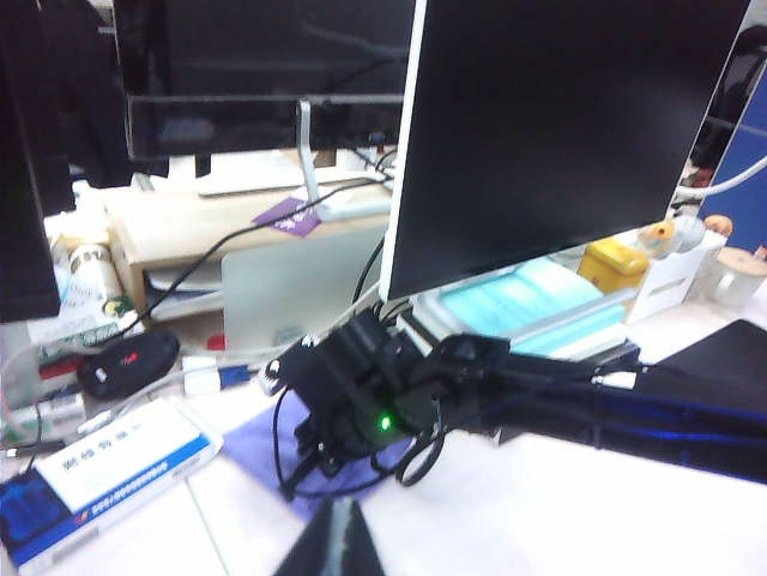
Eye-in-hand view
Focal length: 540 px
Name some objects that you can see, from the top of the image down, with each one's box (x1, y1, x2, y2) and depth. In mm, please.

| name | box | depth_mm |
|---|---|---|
| black computer monitor | [381, 0, 749, 299] | 554 |
| black computer monitor | [114, 0, 415, 158] | 700 |
| black computer monitor | [0, 0, 73, 323] | 335 |
| purple card | [253, 197, 321, 238] | 784 |
| white box | [616, 230, 726, 324] | 932 |
| yellow container | [578, 236, 650, 294] | 835 |
| beige mug | [706, 247, 767, 308] | 978 |
| black oval device | [78, 330, 180, 400] | 634 |
| white box | [0, 400, 223, 576] | 507 |

